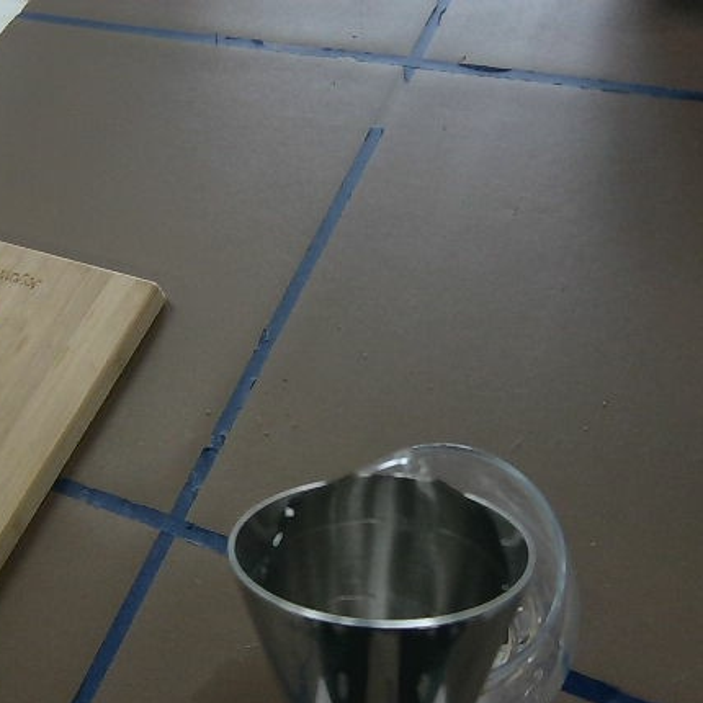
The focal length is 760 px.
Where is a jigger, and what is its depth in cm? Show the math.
Location: (386, 666)
Edges: (257, 629), (507, 629)
Apparent span = 507 - 257 = 250 px
Actual span ≈ 6.0 cm
Depth = focal length · actual span / apparent span = 760 · 6.0 / 250 = 18.2 cm
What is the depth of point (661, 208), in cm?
47.1
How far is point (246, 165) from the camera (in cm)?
56.0
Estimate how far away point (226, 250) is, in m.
0.523
